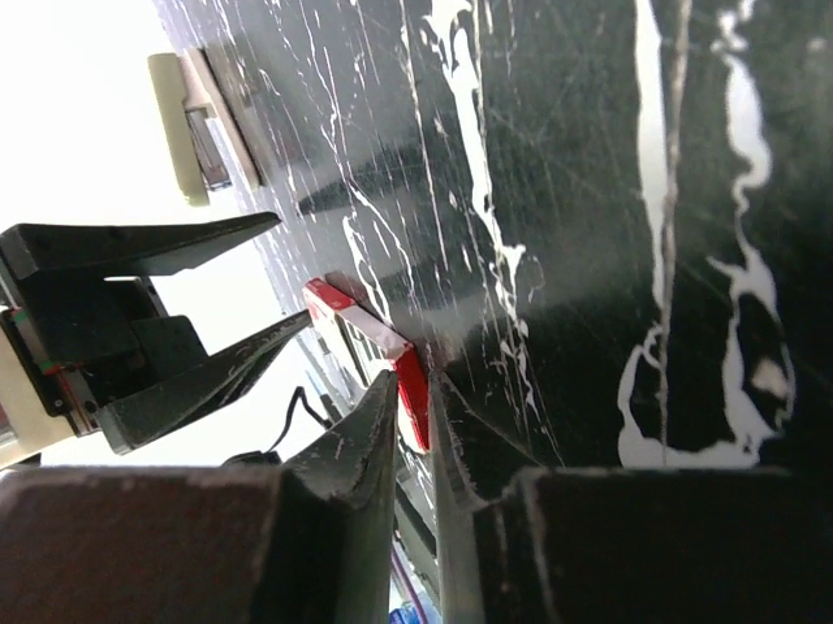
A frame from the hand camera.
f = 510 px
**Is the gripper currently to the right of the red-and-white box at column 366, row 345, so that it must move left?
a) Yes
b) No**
a

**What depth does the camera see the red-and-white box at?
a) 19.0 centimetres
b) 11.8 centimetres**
a

